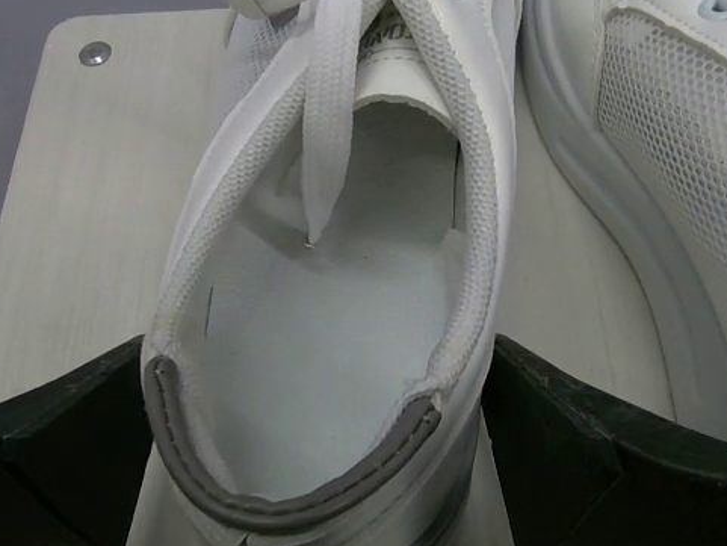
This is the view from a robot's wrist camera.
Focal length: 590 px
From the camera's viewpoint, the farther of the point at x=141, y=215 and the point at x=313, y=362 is the point at x=141, y=215.
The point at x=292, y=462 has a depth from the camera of 125 mm.
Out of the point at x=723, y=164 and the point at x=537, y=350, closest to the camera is the point at x=723, y=164.
